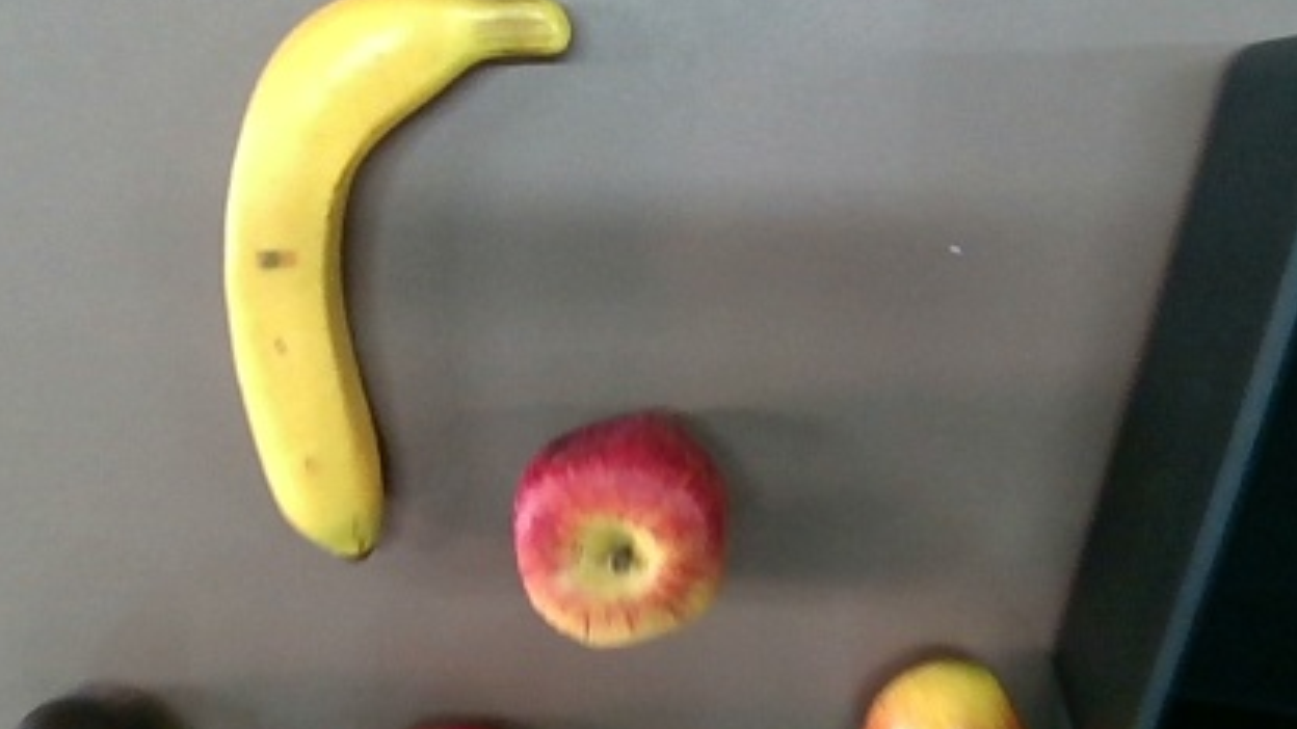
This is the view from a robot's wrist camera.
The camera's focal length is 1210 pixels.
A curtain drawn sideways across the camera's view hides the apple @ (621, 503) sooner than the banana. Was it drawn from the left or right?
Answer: right
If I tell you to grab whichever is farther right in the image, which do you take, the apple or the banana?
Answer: the apple
